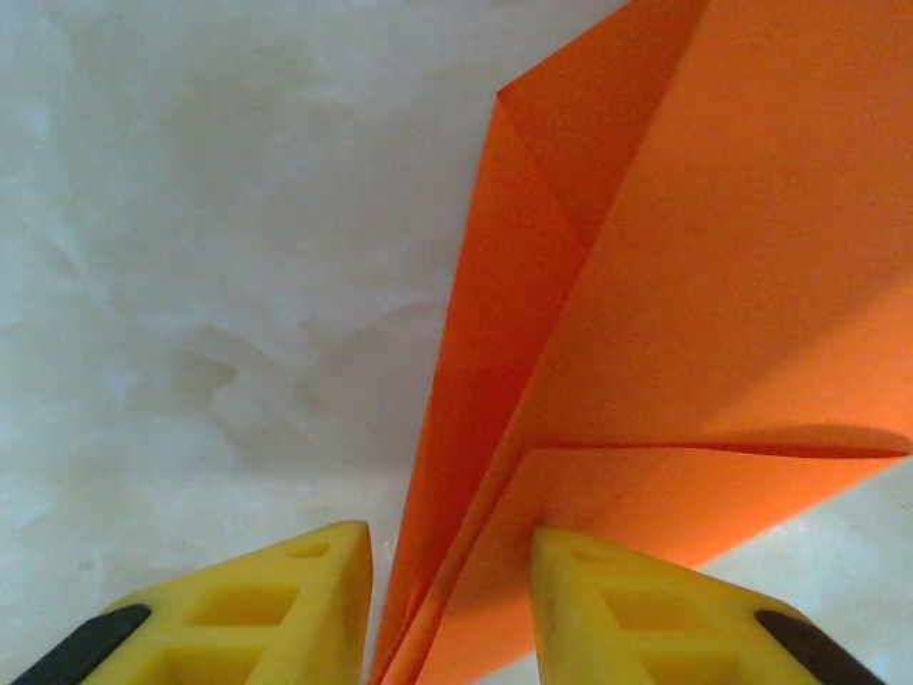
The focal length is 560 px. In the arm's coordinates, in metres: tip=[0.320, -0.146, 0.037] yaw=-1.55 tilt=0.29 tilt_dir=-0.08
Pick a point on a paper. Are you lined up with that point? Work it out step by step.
Paper: pixel (685, 284)
Where the gripper would land: (452, 552)
Gap right in the image ~ 0.033 m
Gap up in the image ~ 0.044 m
Image right, in the arm's axes = (cos(yaw), sin(yaw)) = (cos(-1.55), sin(-1.55)) = (0.021, -1.000)
Image up, in the arm's axes = (-sin(yaw), cos(yaw)) = (1.000, 0.021)
Move = gap right * image right + gap up * image up = 0.033 * (0.021, -1.000) + 0.044 * (1.000, 0.021) = (0.045, -0.032) m
Target = tip + move = (0.320, -0.146) + (0.045, -0.032) = (0.365, -0.178) m
Distance to move = sqrt(0.045**2 + (-0.032)**2) = 0.055 m
Lined up (within 0.02 m)? 0.055 >= 0.02, so no
